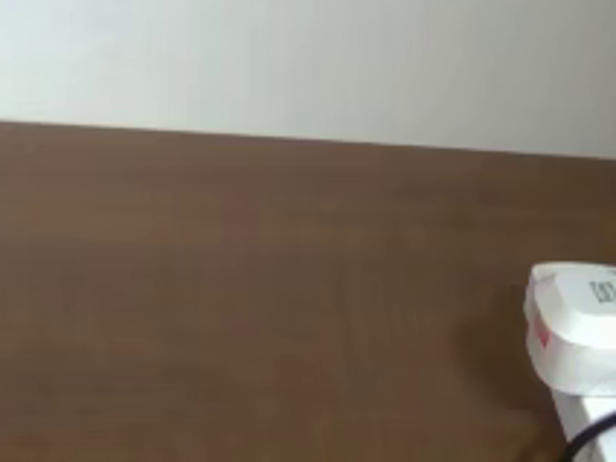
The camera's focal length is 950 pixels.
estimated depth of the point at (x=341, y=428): 375 mm
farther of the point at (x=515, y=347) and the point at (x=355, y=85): the point at (x=355, y=85)
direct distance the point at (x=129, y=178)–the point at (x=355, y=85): 159 mm
